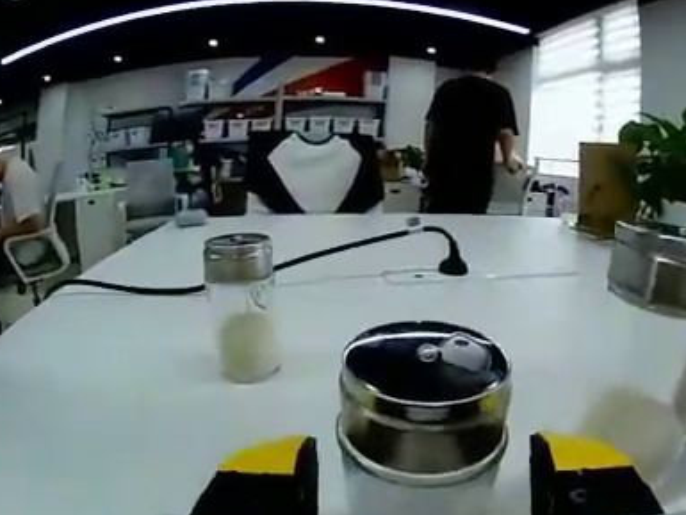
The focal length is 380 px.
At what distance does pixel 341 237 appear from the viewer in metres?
0.696

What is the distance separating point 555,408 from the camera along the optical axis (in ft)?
0.596

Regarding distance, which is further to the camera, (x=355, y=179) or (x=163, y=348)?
(x=355, y=179)

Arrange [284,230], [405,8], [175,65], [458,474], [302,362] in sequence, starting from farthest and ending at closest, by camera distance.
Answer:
[175,65]
[405,8]
[284,230]
[302,362]
[458,474]

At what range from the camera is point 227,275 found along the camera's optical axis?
0.211 m

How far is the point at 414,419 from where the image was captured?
7.2cm

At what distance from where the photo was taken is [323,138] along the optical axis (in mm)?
1229

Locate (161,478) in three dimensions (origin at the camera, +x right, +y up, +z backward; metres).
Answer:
(-0.094, -0.100, -0.141)

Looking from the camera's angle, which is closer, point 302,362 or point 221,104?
point 302,362

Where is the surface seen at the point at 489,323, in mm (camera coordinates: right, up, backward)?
(128, -58, -308)

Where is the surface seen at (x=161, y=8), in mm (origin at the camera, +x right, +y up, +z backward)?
(-2017, 2474, -2853)

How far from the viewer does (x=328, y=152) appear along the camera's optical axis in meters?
1.216

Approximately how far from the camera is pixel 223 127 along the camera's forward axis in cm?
470.8

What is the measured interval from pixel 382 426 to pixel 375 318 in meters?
0.256

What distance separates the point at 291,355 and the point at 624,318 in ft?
0.718

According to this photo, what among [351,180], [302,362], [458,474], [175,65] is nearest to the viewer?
[458,474]

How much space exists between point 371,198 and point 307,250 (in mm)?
677

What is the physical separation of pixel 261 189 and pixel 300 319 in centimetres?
86.0

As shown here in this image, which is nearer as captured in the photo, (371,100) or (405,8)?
(405,8)

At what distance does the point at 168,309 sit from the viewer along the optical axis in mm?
349

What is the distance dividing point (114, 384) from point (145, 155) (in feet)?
17.864

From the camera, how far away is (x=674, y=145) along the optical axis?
1.828 ft

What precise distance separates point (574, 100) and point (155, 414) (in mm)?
3978
